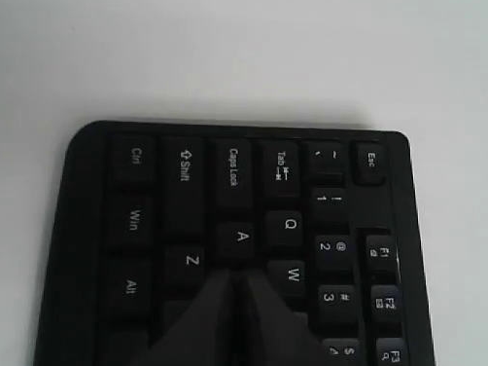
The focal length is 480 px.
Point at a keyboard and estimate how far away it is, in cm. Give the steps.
Location: (165, 202)
Edge pixels: (46, 274), (421, 260)
Span in the image = √((421 - 46)² + (274 - 260)²) = 375 px
True span ≈ 14.2 cm
Depth = focal length · true span / span in the image = 480 · 14.2 / 375 = 18.2 cm
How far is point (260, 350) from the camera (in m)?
0.08
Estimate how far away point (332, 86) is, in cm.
22.6
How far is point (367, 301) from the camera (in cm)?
18.0
